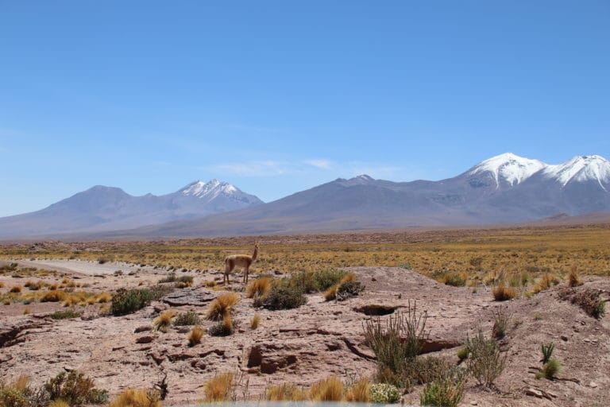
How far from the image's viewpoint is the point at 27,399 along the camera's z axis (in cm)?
842

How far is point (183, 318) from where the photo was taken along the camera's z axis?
44.9 ft

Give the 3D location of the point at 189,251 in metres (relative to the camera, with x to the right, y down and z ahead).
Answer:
(-15.79, 6.57, 71.19)

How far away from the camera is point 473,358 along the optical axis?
8.22 metres

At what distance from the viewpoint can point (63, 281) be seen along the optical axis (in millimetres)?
27562

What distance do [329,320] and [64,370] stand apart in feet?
19.0

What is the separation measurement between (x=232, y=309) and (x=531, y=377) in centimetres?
872

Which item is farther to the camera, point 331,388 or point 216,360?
point 216,360

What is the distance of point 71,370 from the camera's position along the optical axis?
10.7 m

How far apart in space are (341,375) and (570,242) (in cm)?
6371

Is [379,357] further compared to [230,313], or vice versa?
[230,313]

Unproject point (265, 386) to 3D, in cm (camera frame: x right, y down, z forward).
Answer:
(-68, 314, 895)

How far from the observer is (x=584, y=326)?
975 cm

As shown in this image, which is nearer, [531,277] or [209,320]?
[209,320]

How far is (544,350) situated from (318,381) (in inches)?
147

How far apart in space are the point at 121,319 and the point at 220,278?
505 inches

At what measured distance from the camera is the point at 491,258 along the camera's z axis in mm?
42656

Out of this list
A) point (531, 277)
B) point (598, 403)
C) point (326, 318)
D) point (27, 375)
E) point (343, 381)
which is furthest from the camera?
point (531, 277)

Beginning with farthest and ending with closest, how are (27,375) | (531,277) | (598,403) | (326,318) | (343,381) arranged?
1. (531,277)
2. (326,318)
3. (27,375)
4. (343,381)
5. (598,403)

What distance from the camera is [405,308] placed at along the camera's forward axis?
1281cm

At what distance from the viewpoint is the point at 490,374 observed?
787 cm

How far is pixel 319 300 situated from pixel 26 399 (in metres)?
9.29

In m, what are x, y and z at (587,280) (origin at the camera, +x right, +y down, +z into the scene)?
(7.27, 1.97, 13.41)
